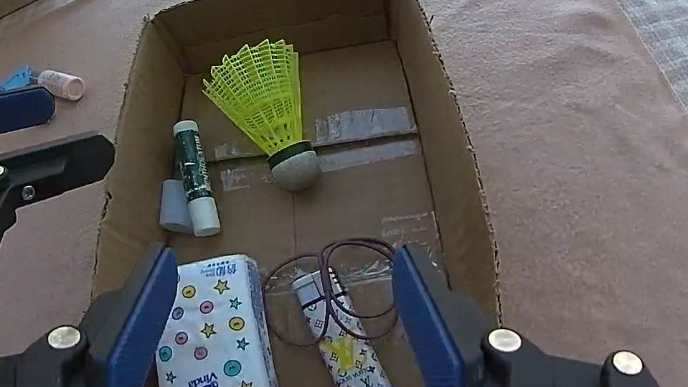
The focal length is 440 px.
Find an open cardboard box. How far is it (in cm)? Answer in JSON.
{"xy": [465, 156], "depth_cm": 18.0}
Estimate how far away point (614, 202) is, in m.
0.204
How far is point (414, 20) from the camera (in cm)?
23.9
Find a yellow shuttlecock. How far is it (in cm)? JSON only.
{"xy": [270, 107], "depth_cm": 24.6}
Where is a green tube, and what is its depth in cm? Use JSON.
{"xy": [195, 179], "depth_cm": 25.2}
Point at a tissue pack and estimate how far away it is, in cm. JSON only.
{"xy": [217, 347], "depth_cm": 18.5}
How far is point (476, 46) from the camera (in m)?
0.286
